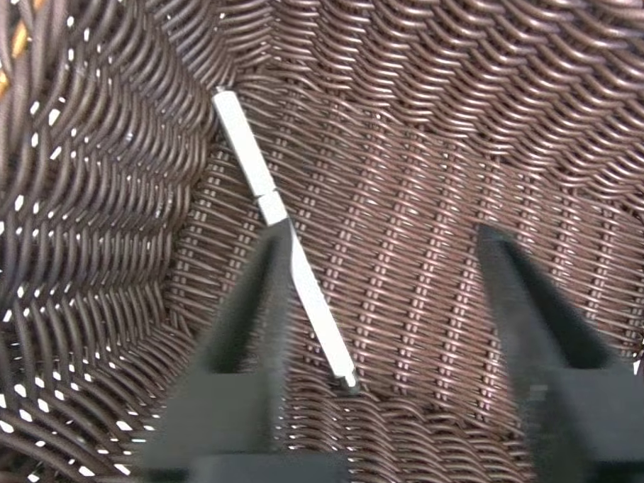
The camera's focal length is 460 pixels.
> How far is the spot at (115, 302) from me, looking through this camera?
About 17.1 cm
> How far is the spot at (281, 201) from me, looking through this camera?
About 20.6 cm
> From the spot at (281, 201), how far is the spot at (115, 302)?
About 7.8 cm
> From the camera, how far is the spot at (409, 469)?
About 16.6 cm
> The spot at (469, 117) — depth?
About 20.3 cm
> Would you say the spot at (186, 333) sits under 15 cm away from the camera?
No
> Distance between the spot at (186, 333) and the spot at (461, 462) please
About 12.7 cm
